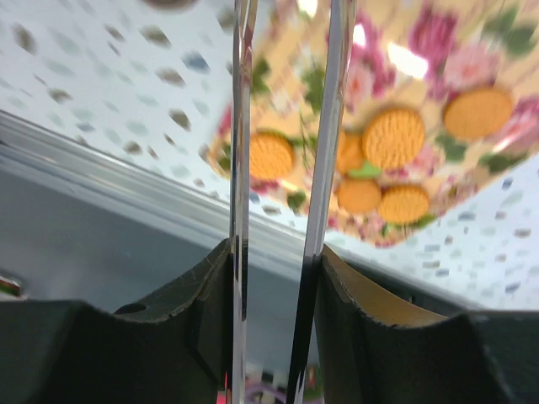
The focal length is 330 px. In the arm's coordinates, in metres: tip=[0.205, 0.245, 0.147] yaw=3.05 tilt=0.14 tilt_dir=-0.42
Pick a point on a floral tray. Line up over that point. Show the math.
Floral tray: pixel (472, 44)
Where the gripper would land: (300, 89)
Gap right in the picture: about 0.106 m
Gap up in the picture: about 0.041 m
Picture right, in the arm's axes = (cos(yaw), sin(yaw)) = (cos(3.05), sin(3.05)) = (-0.996, 0.091)
Picture up, in the arm's axes = (-sin(yaw), cos(yaw)) = (-0.091, -0.996)
Move = gap right * picture right + gap up * picture up = 0.106 * (-0.996, 0.091) + 0.041 * (-0.091, -0.996) = (-0.109, -0.031) m
Goal = tip + move = (0.205, 0.245) + (-0.109, -0.031) = (0.096, 0.214) m
Length of the move = sqrt((-0.109)^2 + (-0.031)^2) = 0.113 m
Lined up before moving (within 0.02 m)? 0.113 >= 0.02, so no
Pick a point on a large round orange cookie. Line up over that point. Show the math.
Large round orange cookie: pixel (272, 151)
Where the gripper would land: (300, 89)
Gap right in the picture: about -0.020 m
Gap up in the picture: about -0.053 m
Picture right, in the arm's axes = (cos(yaw), sin(yaw)) = (cos(3.05), sin(3.05)) = (-0.996, 0.091)
Picture up, in the arm's axes = (-sin(yaw), cos(yaw)) = (-0.091, -0.996)
Move = gap right * picture right + gap up * picture up = -0.020 * (-0.996, 0.091) + (-0.053) * (-0.091, -0.996) = (0.025, 0.051) m
Goal = tip + move = (0.205, 0.245) + (0.025, 0.051) = (0.230, 0.296) m
Length of the move = sqrt(0.025^2 + 0.051^2) = 0.057 m
Lined up before moving (within 0.02 m)? 0.057 >= 0.02, so no
